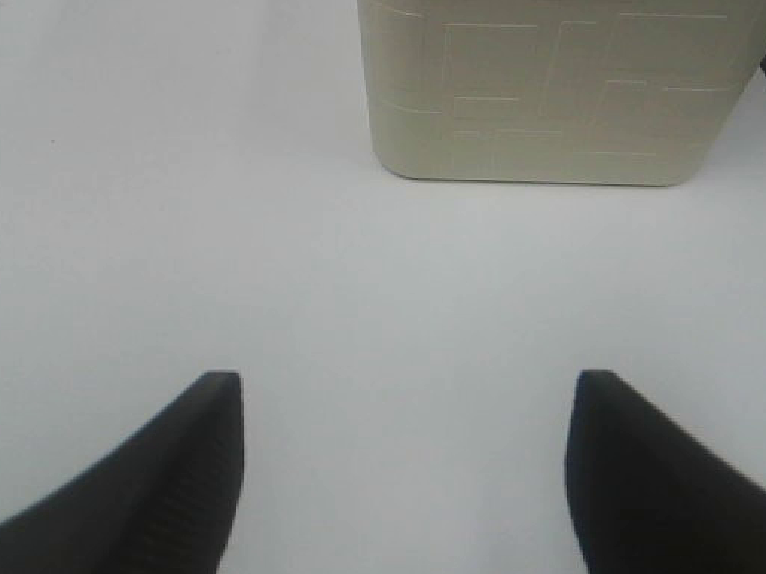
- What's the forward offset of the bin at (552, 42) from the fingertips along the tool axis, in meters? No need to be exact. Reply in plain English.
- The forward offset of the bin at (552, 42) from the gripper's fingertips along the gripper's pointing direction is 0.30 m.
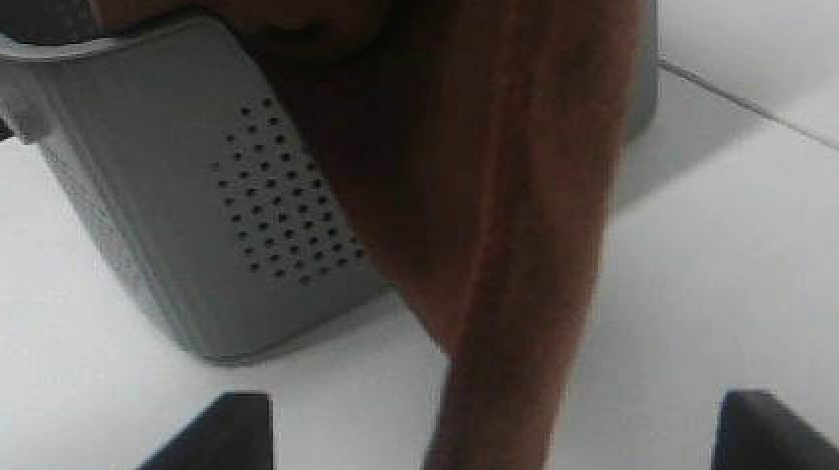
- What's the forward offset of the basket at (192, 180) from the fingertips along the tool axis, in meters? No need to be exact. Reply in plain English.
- The forward offset of the basket at (192, 180) from the gripper's fingertips along the gripper's pointing direction is 0.26 m.
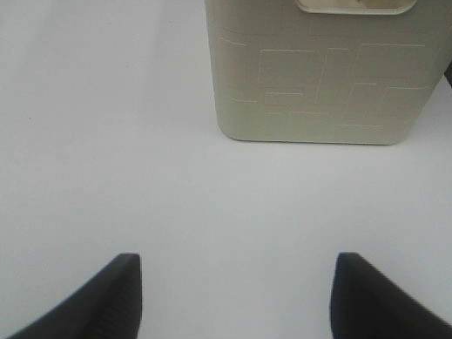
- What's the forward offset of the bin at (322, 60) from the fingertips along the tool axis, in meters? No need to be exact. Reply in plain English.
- The forward offset of the bin at (322, 60) from the gripper's fingertips along the gripper's pointing direction is 0.30 m.
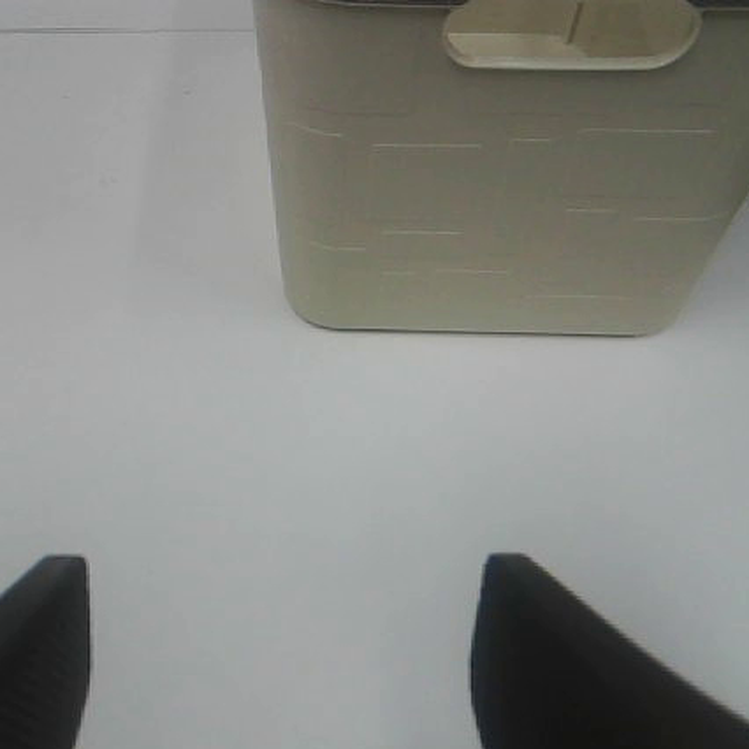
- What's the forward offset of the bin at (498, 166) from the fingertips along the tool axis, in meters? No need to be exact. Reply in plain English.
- The forward offset of the bin at (498, 166) from the gripper's fingertips along the gripper's pointing direction is 0.29 m.
